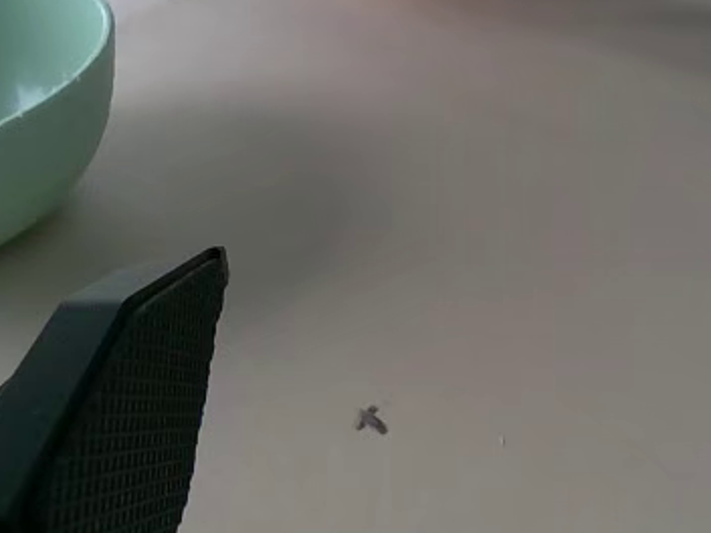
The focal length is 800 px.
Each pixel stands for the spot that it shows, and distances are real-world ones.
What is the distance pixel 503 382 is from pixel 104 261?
12.3 centimetres

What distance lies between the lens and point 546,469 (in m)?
0.187

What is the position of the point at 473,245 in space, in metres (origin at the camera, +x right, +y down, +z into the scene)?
(0.036, -0.007, 0.243)

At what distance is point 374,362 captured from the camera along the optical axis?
0.700 ft

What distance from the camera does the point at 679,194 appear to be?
0.836ft

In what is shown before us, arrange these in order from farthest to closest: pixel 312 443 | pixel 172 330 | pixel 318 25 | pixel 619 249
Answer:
pixel 318 25 > pixel 619 249 > pixel 312 443 > pixel 172 330

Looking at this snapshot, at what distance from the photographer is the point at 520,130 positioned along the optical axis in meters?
0.286

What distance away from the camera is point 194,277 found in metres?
0.094

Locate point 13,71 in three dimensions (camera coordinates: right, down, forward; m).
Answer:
(-0.129, -0.074, 0.307)

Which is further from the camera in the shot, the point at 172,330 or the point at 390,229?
the point at 390,229

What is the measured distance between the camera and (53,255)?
0.249m

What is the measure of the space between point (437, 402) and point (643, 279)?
0.074 m

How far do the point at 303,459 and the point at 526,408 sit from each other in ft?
0.182

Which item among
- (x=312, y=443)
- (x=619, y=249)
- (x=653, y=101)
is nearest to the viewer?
(x=312, y=443)

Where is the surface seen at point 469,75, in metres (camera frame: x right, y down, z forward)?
(0.046, -0.077, 0.317)

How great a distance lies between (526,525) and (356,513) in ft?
0.122

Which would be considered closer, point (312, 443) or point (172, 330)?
point (172, 330)

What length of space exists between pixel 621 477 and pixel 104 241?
6.44 inches

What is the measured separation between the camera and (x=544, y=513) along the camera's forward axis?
17.9 cm

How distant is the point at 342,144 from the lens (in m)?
0.286

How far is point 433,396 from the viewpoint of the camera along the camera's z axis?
205 mm

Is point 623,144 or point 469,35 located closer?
point 623,144
